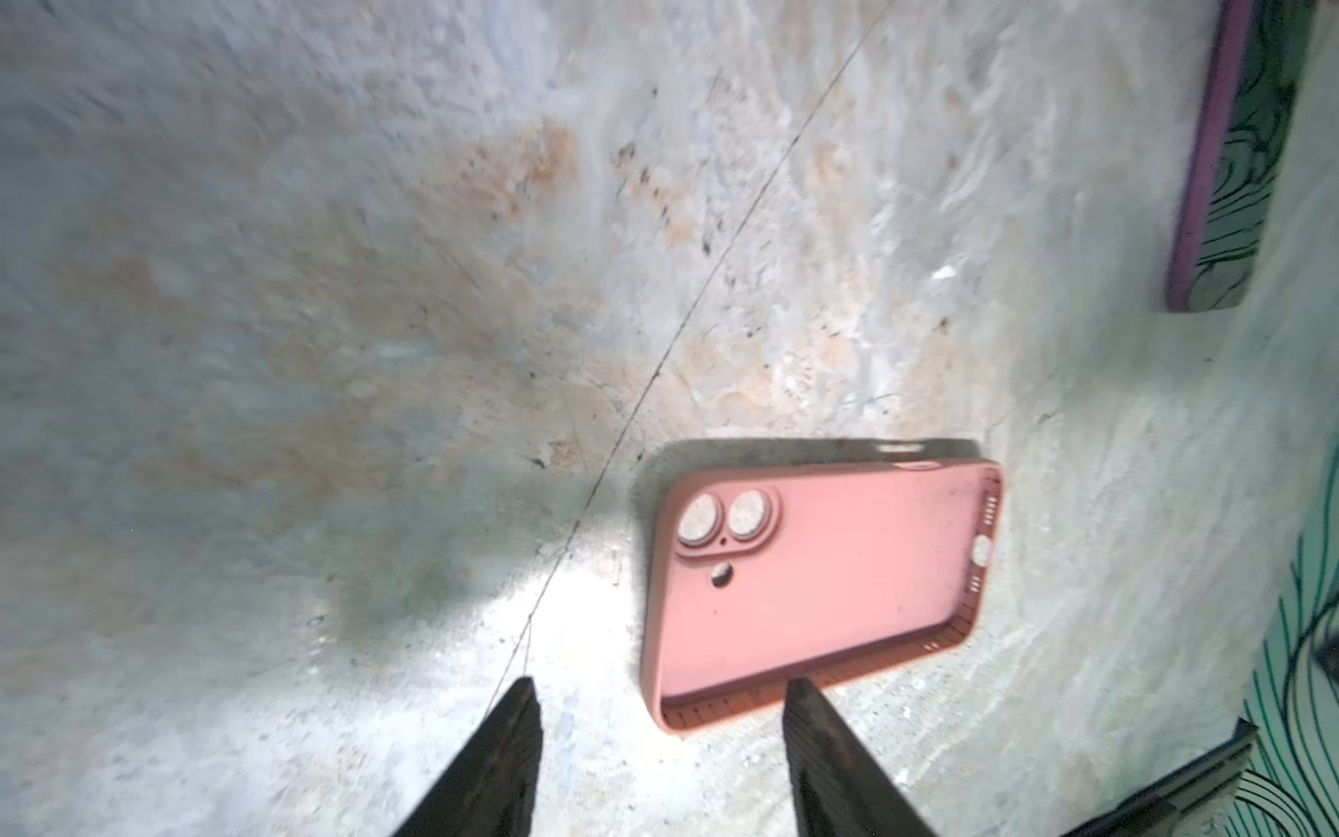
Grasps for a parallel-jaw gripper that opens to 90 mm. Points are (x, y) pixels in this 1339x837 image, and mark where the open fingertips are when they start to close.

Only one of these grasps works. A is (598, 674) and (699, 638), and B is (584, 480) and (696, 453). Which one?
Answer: A

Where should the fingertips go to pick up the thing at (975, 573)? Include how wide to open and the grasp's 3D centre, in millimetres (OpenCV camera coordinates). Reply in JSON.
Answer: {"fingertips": [[831, 695], [870, 438]], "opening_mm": 90, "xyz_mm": [67, 47, 165]}

